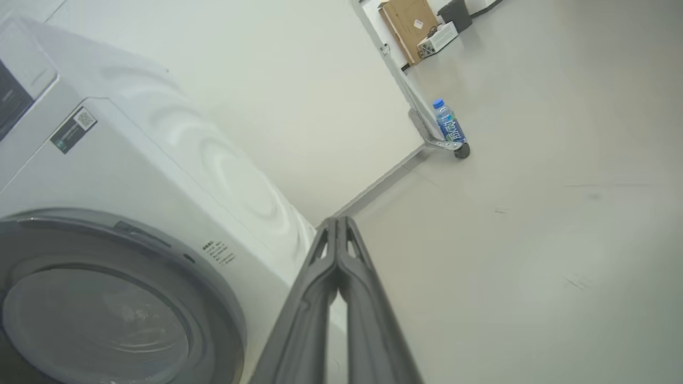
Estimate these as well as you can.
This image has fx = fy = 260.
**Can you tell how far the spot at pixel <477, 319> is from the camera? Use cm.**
53.7 cm

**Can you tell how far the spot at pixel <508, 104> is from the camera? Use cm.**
106.8 cm

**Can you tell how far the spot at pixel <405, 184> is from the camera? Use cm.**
111.3 cm

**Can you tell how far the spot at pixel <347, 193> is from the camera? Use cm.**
109.9 cm

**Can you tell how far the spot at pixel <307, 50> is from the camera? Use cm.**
91.7 cm

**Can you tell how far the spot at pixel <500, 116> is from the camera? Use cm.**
103.7 cm

